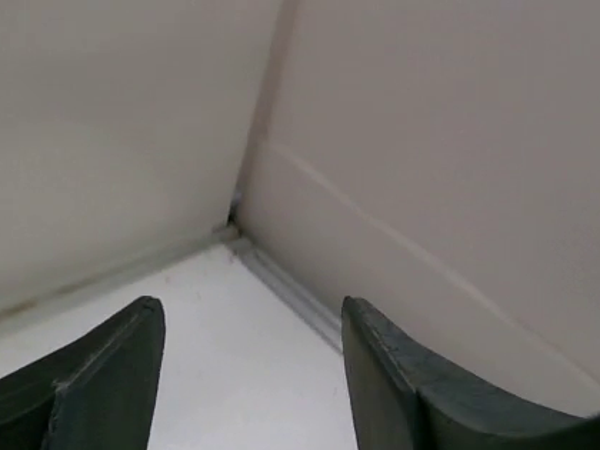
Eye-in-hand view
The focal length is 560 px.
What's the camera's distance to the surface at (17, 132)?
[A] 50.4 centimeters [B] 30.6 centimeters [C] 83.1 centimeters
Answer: [A] 50.4 centimeters
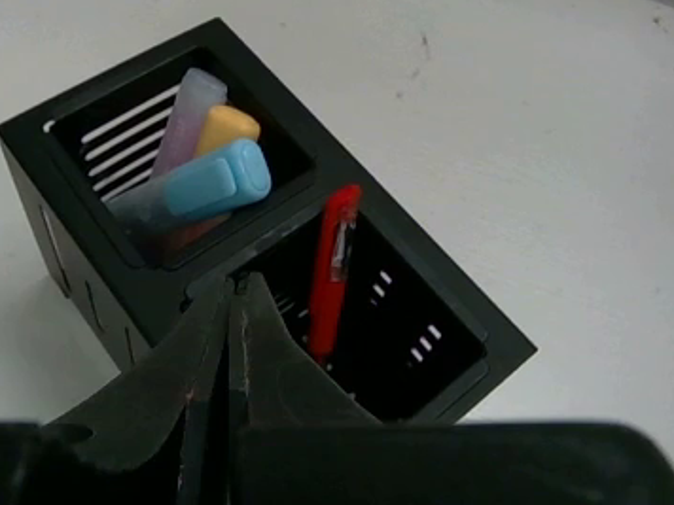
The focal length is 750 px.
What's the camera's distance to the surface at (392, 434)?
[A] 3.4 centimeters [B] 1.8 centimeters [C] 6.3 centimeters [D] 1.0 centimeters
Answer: [A] 3.4 centimeters
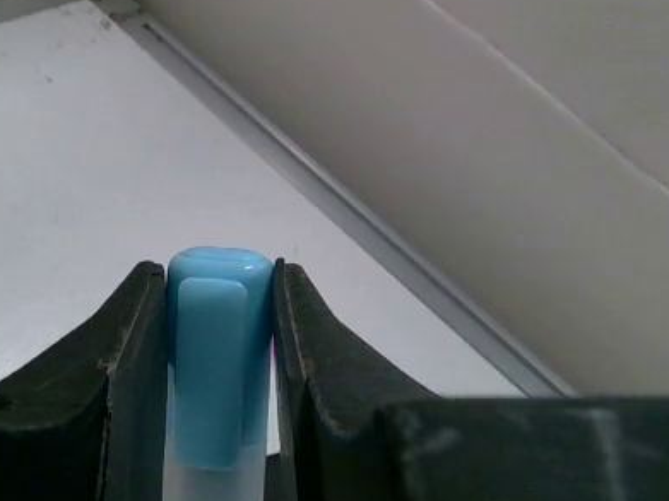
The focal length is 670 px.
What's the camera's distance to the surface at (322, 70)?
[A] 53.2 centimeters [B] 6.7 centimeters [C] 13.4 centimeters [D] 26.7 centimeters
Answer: [A] 53.2 centimeters
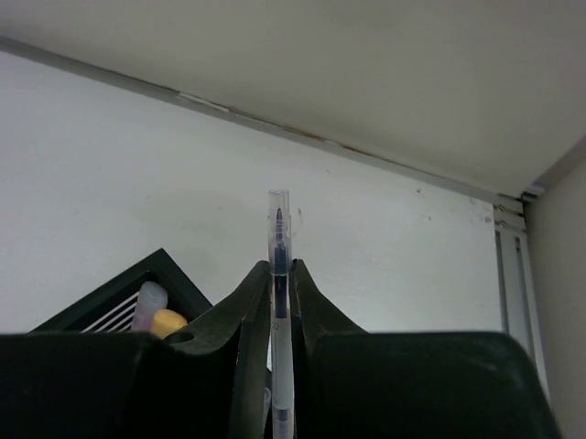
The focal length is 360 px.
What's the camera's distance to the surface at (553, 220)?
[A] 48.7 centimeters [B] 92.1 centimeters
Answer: [A] 48.7 centimeters
